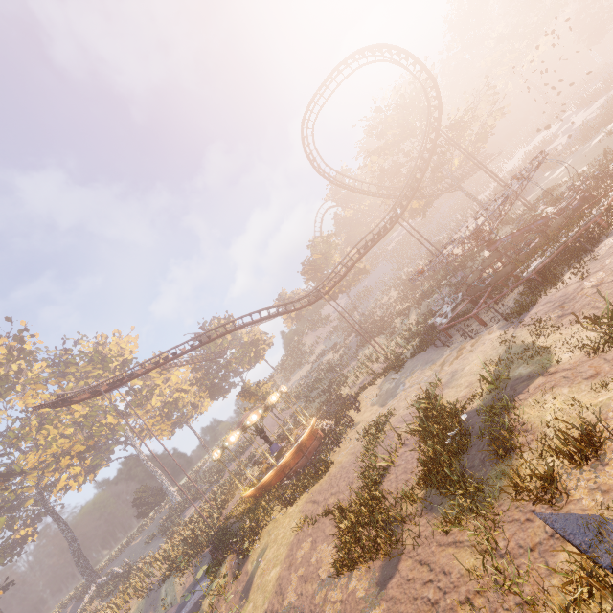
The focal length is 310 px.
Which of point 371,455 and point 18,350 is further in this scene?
point 18,350

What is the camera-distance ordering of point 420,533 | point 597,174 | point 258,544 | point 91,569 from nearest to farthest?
point 420,533
point 258,544
point 597,174
point 91,569

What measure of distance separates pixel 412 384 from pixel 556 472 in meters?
11.5

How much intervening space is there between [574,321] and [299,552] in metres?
12.3

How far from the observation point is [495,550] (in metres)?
5.45

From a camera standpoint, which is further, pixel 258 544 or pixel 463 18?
pixel 463 18

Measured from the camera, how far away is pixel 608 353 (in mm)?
7316

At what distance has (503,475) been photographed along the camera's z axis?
21.5ft

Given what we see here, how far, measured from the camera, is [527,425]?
7.33m

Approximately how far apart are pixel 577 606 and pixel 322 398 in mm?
33298

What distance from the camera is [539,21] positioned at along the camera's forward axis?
5156cm

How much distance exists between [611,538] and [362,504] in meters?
7.32

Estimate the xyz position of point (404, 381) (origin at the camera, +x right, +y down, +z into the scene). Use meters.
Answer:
(5.99, 4.59, 18.70)

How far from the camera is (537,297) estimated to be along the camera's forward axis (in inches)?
485

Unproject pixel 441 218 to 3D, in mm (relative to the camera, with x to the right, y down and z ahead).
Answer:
(29500, -19211, 67188)

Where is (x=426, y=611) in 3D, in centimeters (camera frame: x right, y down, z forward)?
(218, 554, 557)

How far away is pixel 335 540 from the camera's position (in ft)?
30.3

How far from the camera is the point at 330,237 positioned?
4897 cm

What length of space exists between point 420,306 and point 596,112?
32.9 metres

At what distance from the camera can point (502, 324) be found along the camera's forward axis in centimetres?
1397

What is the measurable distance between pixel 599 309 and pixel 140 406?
6305 centimetres

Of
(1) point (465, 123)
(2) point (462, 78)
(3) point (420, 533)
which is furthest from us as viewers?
(2) point (462, 78)
